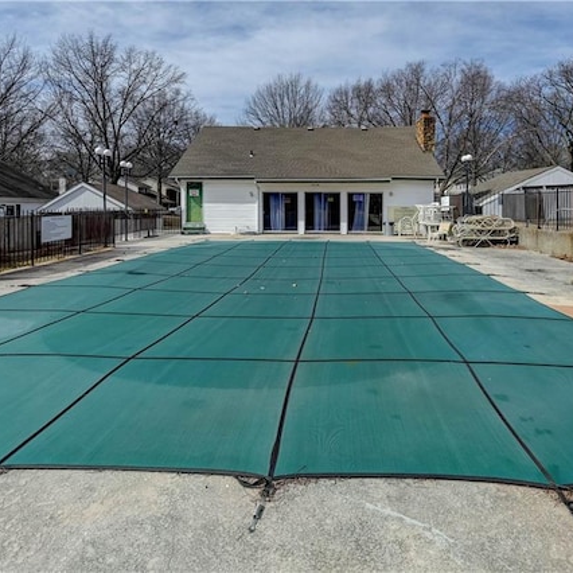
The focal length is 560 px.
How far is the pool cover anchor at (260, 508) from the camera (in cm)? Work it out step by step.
Edge pixels: (243, 477), (253, 532)
Actual size ≈ 32.2 cm
Apparent size = √((253 − 243)² + (532 − 477)²) = 56 px
Distance from the camera = focal length × actual size / apparent size = 560 × 32.2 / 56 = 322.0 cm
